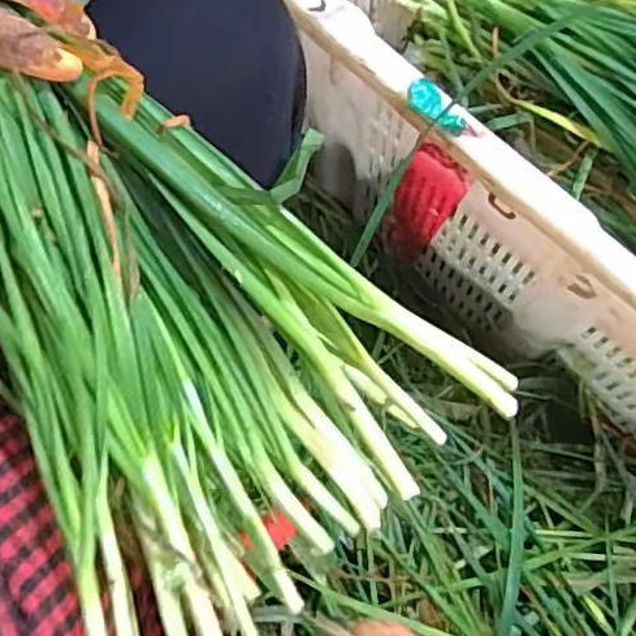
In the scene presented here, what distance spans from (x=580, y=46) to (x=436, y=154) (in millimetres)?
215

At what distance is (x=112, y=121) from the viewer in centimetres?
29.3

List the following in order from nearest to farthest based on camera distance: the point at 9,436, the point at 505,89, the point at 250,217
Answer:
the point at 250,217 → the point at 9,436 → the point at 505,89

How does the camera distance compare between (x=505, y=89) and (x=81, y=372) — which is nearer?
(x=81, y=372)

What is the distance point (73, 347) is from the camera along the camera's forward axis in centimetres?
26.8

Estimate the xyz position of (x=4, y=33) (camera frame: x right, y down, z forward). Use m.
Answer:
(-0.117, -0.106, 0.272)

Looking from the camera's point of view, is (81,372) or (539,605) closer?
(81,372)

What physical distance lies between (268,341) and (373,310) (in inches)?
2.51

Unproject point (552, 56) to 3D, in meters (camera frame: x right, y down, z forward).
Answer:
(0.206, -0.230, 0.641)

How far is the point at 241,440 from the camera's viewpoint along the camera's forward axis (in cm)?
30.8

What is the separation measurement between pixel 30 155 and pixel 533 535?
49.1 cm

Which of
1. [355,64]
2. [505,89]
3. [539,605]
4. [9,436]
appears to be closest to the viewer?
[9,436]

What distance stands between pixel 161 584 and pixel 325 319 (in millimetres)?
131

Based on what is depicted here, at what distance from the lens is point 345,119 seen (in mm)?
640

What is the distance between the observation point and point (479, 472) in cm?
62.0

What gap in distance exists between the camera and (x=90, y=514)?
259 mm

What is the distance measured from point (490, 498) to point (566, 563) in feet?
0.249

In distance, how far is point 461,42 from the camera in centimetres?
68.0

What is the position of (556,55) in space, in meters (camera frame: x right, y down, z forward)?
(0.209, -0.231, 0.642)

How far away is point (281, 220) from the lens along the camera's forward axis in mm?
293

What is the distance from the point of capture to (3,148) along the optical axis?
0.910ft

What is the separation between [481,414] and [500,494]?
0.232ft
